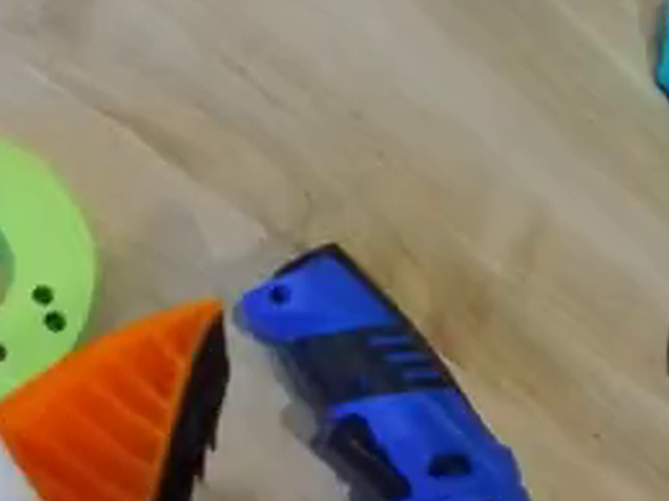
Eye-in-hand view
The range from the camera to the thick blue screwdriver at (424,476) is 317 millimetres.
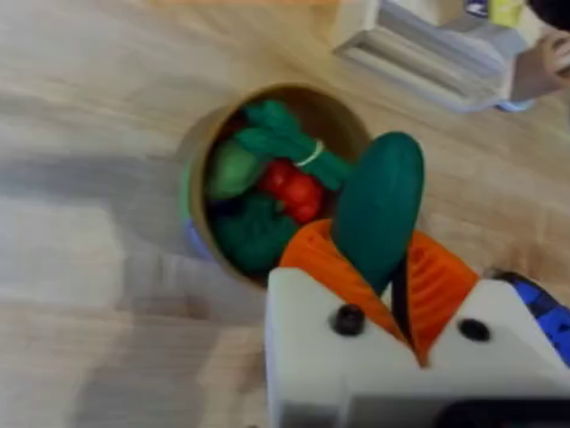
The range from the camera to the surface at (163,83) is 340 millimetres.
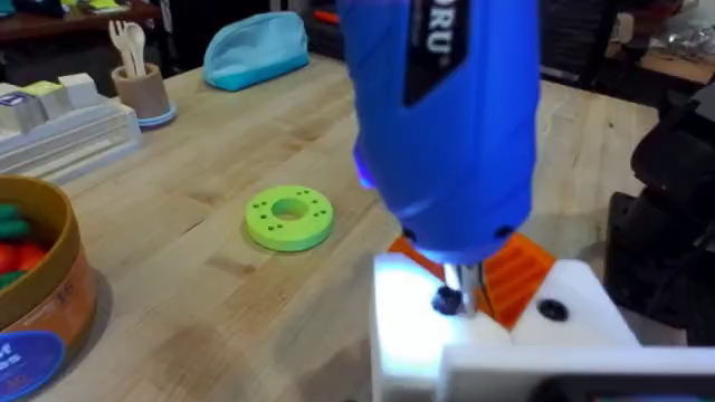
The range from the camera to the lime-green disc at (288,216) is 432 millimetres.
